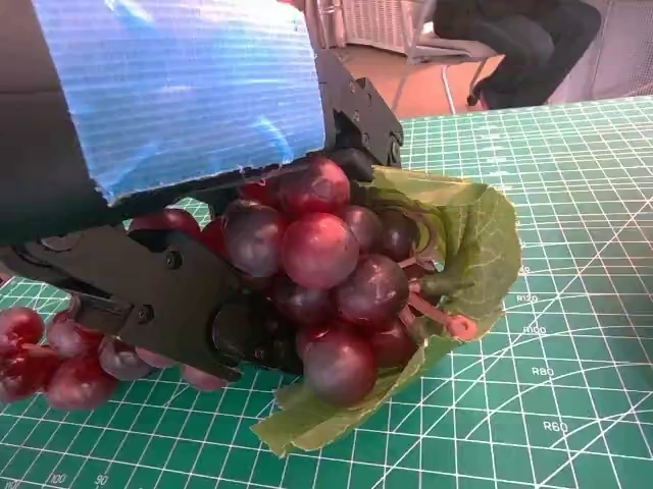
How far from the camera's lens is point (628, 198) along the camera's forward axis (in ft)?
0.62

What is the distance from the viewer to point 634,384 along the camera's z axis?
0.12 metres

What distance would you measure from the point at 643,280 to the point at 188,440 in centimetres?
17.3

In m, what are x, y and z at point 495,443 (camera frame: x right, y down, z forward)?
(0.048, 0.056, 0.112)

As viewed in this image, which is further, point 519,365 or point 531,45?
point 531,45

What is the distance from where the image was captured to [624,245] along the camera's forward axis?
0.541ft

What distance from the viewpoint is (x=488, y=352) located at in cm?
13.6

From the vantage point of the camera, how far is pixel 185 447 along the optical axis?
0.13 meters

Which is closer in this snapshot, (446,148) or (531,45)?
(446,148)

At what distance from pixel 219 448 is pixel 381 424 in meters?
0.05

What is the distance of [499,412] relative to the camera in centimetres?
11.9

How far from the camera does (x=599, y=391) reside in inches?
4.68

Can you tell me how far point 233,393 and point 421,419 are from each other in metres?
0.07

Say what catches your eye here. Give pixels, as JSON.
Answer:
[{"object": "green leaf", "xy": [465, 256]}]

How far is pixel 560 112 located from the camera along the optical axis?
0.27 metres

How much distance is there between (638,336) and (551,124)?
0.18 meters

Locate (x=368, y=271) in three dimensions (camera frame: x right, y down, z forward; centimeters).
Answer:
(1.1, 0.6, 10.3)

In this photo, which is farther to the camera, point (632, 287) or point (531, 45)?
point (531, 45)
